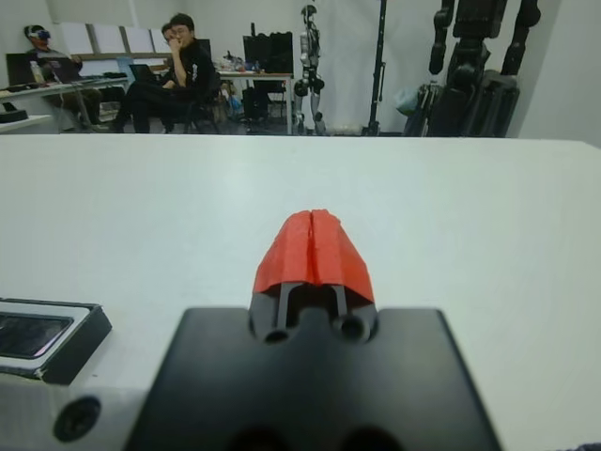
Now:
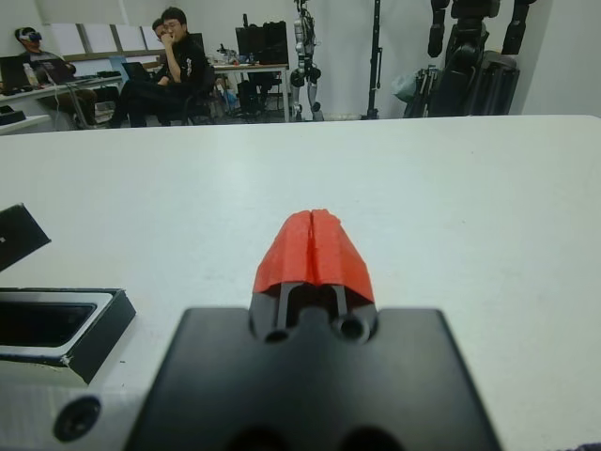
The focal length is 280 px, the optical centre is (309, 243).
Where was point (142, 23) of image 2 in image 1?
[151, 27]
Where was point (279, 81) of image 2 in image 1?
[283, 89]
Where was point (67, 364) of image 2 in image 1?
[40, 377]
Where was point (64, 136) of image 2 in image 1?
[64, 139]
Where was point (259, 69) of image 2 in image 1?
[264, 77]
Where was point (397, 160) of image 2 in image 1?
[386, 180]
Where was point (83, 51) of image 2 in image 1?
[91, 50]
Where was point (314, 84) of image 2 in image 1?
[317, 94]
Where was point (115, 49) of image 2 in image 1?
[123, 50]
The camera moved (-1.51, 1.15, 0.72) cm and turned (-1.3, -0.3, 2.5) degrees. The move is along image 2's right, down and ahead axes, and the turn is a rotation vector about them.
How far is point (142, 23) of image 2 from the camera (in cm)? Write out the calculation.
Match in image 1: (151, 27)
Lens distortion: small
Corrected for the turn = (151, 27) rotated by (1.3, 0.3, -2.5) degrees = (141, 25)
Shift in y = 25 - 23 = 2 px, too small to triangulate
Estimated depth ≈ 293.5 cm
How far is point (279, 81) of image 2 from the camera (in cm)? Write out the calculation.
Match in image 1: (283, 89)
Lens distortion: small
Corrected for the turn = (283, 89) rotated by (1.3, 0.3, -2.5) degrees = (277, 82)
Shift in x = 277 - 279 = -2 px, too small to triangulate
Estimated depth ≈ 281.4 cm
